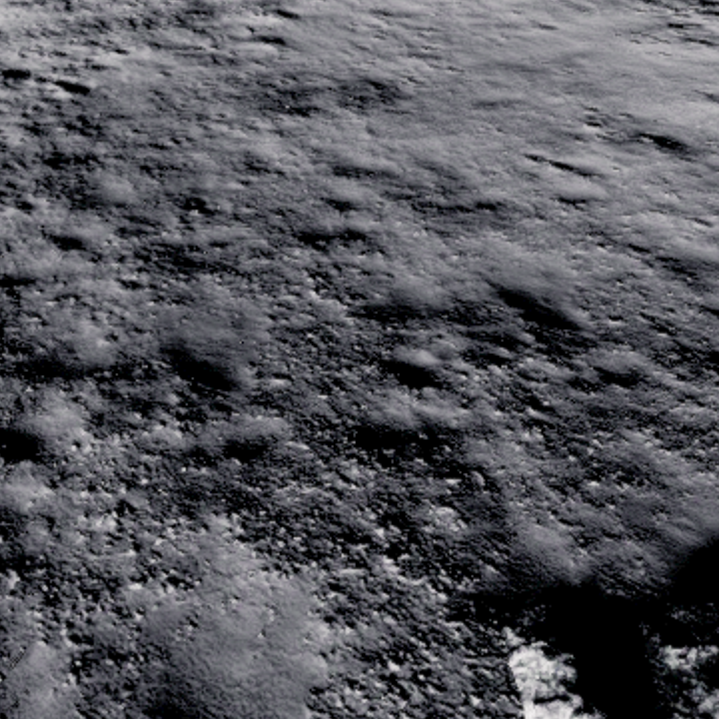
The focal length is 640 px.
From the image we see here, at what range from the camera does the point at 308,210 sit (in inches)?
399

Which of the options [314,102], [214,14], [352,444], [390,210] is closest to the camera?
[352,444]

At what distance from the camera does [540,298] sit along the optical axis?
26.7ft

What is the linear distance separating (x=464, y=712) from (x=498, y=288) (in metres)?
5.32

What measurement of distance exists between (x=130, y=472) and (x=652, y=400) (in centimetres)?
539

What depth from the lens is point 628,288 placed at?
822 cm

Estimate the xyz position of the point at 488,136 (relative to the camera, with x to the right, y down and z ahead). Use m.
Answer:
(2.42, -4.12, 11.83)

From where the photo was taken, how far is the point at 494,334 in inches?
300

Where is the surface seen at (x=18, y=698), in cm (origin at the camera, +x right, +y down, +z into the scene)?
(-246, 246, 474)

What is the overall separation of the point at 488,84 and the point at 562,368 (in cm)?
889

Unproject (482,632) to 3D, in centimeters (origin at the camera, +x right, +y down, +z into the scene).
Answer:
(96, 210, 482)

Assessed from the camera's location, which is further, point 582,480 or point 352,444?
point 352,444

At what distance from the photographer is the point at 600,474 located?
5.93 metres

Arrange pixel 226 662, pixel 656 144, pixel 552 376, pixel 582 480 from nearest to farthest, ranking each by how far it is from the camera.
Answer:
pixel 226 662, pixel 582 480, pixel 552 376, pixel 656 144

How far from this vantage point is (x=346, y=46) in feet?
52.1

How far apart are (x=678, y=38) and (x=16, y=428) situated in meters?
16.1

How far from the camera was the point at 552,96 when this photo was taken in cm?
1303

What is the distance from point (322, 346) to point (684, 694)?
16.2ft

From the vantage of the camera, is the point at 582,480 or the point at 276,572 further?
the point at 582,480

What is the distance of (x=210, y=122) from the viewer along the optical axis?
13.1m

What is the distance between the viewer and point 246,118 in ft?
43.1

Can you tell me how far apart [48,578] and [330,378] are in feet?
10.8
